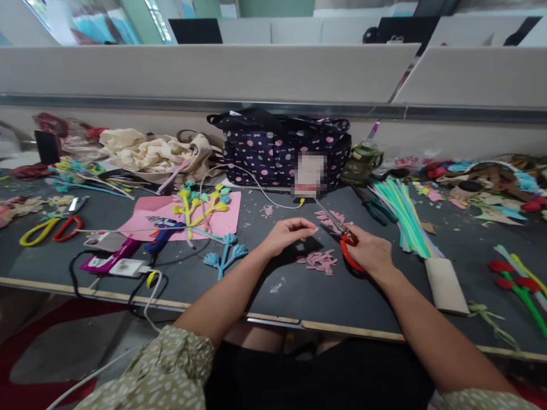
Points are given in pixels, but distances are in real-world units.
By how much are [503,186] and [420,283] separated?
1.757 feet

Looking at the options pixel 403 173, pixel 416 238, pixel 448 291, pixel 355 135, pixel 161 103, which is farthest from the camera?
pixel 355 135

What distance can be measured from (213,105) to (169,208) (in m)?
0.540

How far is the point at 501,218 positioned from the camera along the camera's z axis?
0.469 metres

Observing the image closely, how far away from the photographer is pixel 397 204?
0.478 metres

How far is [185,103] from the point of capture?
2.290 ft

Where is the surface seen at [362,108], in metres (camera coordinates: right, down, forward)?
(0.230, -0.328, 0.449)

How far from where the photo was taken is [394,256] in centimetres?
40.4

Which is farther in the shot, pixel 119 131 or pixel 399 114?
pixel 119 131

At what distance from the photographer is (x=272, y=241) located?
349 millimetres

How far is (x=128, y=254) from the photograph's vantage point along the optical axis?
454 mm

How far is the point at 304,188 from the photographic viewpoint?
0.531 m

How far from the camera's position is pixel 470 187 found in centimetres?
49.8

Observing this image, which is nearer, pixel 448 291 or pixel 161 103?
pixel 448 291

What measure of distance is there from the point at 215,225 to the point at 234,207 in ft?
0.288

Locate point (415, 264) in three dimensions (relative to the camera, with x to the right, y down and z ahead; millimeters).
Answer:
(315, 176, 380)

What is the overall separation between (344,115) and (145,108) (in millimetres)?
746

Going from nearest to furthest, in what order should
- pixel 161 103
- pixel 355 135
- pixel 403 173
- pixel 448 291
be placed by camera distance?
1. pixel 448 291
2. pixel 403 173
3. pixel 161 103
4. pixel 355 135

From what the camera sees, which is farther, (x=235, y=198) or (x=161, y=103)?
(x=161, y=103)

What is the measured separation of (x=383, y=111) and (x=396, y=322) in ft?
1.993

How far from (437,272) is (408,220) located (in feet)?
0.526

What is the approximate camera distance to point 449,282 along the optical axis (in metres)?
0.325

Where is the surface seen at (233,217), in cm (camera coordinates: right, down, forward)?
(-11.1, 4.6, 51.4)
